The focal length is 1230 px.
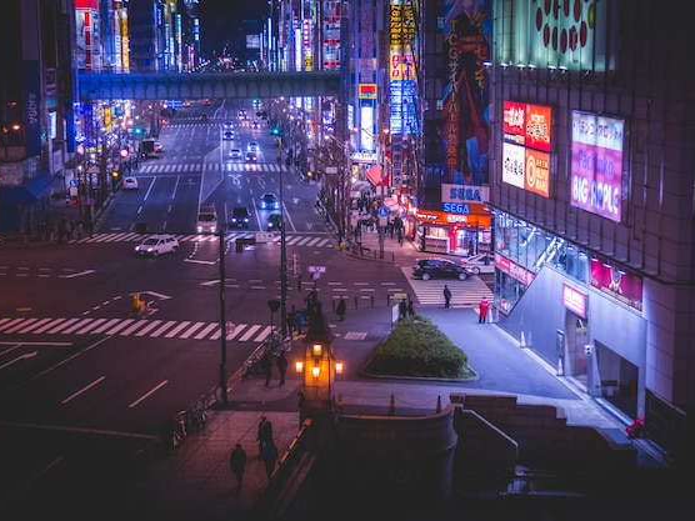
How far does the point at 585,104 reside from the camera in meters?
46.4

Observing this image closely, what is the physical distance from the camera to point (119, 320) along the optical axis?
6387 cm

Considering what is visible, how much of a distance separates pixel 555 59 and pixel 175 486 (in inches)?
958

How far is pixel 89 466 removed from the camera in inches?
1549

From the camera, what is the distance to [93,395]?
48.5 m

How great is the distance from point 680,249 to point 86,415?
2210 centimetres

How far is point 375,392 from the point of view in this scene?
45635 mm

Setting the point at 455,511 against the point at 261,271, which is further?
the point at 261,271

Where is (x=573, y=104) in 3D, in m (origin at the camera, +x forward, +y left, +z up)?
(48.04, -8.80, 6.09)

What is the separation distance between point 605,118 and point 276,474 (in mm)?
18068

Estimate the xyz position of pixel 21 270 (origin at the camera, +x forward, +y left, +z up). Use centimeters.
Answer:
(7771, 2061, -63)

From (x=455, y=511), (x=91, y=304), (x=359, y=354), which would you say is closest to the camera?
(x=455, y=511)

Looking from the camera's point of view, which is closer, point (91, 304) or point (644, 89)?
point (644, 89)

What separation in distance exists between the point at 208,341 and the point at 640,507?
87.1ft

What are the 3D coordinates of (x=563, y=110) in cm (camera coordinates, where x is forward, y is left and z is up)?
(4942, -865, 602)

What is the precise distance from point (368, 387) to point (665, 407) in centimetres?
1158

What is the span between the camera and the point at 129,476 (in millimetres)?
37416

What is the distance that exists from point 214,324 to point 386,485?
25389mm

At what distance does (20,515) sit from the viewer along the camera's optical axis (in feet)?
113

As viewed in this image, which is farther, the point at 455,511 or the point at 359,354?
the point at 359,354

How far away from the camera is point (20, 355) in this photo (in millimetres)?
55725

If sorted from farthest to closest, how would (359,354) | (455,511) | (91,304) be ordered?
1. (91,304)
2. (359,354)
3. (455,511)

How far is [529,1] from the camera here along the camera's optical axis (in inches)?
2121
